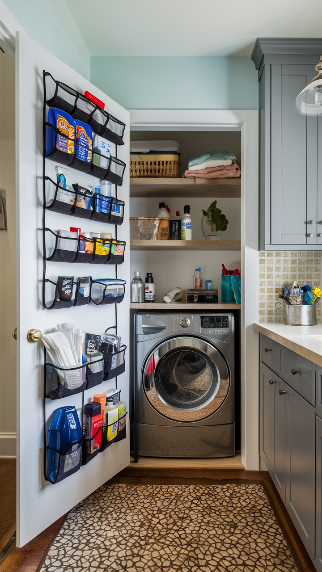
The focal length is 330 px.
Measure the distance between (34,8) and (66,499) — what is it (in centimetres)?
223

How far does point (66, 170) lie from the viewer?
1.47 meters

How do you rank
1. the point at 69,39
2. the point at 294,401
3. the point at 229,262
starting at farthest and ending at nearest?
the point at 229,262 > the point at 69,39 > the point at 294,401

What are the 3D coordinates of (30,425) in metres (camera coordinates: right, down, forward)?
(-0.53, 0.57, 1.34)

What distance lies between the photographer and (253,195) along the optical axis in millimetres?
2049

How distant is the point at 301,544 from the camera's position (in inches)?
57.1

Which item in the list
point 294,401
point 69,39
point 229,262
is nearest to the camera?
point 294,401

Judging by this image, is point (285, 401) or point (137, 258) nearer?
point (285, 401)

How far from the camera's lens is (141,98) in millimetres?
2072

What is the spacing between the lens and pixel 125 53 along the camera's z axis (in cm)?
206

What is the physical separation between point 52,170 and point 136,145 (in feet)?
3.35

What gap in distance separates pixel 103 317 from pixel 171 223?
3.24ft

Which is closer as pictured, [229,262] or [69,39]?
[69,39]

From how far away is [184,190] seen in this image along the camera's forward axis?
2338 mm

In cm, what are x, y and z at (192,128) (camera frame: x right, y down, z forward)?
(20, -102, 212)

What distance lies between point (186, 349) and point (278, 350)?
0.66m

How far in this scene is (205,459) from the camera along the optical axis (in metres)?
2.17

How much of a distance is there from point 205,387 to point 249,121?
1.73 m

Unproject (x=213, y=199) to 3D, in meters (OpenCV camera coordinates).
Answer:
(0.42, -0.69, 2.62)

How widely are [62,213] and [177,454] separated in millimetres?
1692

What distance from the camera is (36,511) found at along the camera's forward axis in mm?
1360

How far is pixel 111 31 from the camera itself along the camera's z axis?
6.10 feet

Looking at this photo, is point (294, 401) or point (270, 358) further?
point (270, 358)
